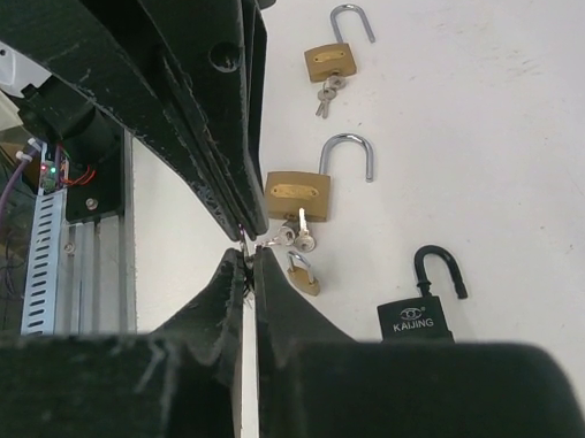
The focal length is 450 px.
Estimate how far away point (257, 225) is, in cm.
16.1
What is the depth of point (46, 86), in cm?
43.3
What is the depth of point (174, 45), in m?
0.10
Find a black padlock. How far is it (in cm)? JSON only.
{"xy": [416, 319], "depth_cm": 36.7}
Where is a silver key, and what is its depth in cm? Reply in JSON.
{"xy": [326, 94], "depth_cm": 53.5}
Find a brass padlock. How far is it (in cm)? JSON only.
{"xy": [303, 278], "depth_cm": 40.7}
